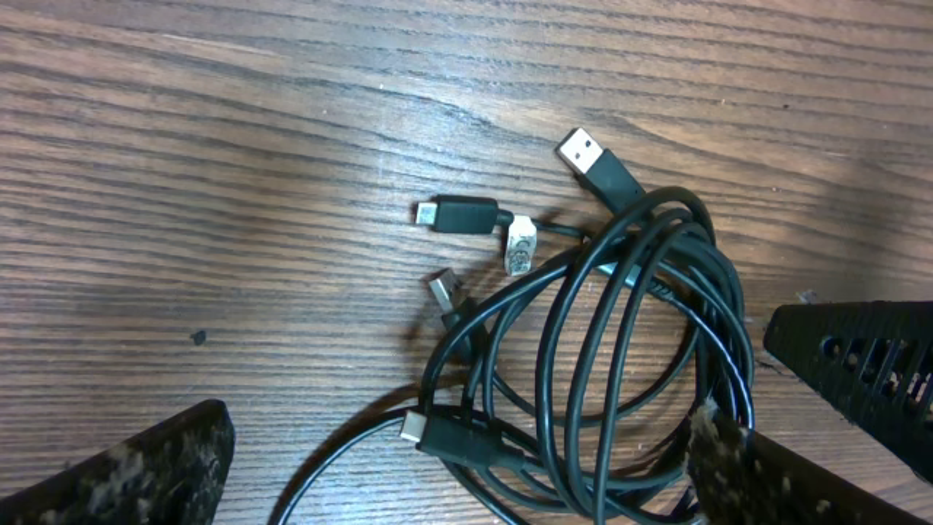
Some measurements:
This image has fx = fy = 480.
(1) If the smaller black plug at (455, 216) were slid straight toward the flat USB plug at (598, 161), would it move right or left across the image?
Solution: right
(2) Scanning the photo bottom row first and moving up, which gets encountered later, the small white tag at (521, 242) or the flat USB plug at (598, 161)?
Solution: the flat USB plug
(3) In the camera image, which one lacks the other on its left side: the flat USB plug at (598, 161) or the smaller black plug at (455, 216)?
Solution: the smaller black plug
